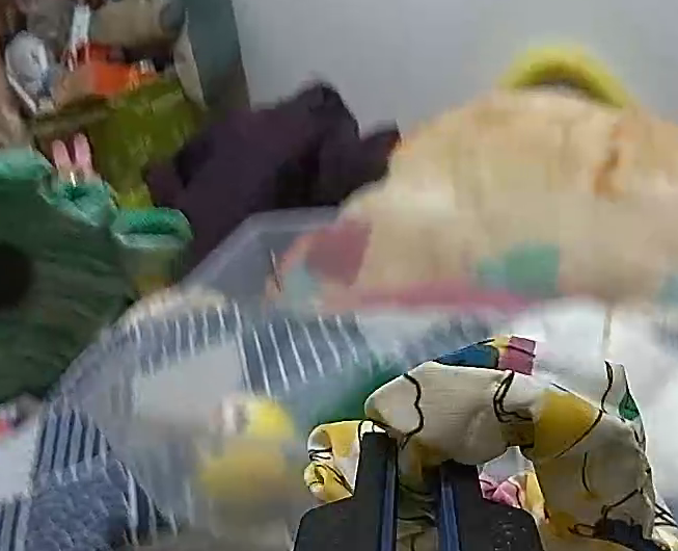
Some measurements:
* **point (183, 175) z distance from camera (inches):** 39.4
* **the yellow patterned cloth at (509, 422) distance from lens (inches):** 4.2
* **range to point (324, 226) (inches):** 13.5
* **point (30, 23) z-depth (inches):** 71.9
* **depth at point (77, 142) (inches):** 45.0
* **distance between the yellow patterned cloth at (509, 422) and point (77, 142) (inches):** 47.2
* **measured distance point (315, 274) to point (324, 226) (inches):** 1.4
